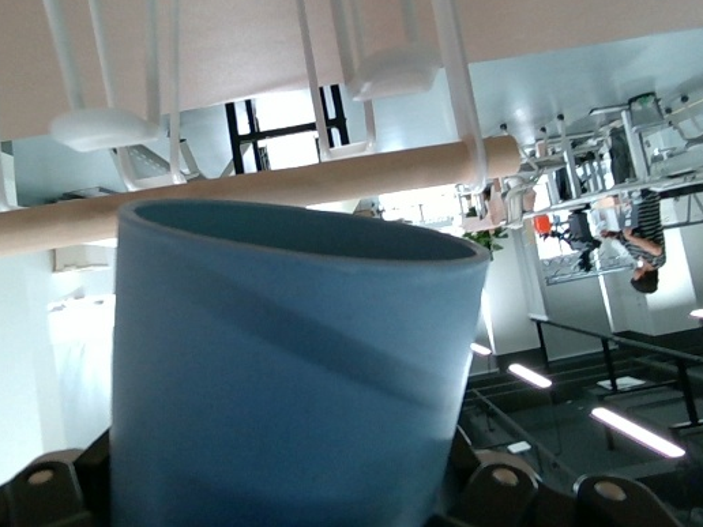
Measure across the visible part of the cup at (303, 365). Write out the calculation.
Actual size ≈ 6.4 cm
Edge pixels: (112, 362), (469, 369)
Apparent size = √((469 − 112)² + (369 − 362)²) = 357 px
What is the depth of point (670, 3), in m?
0.513
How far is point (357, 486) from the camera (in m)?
0.083
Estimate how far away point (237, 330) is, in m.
0.076
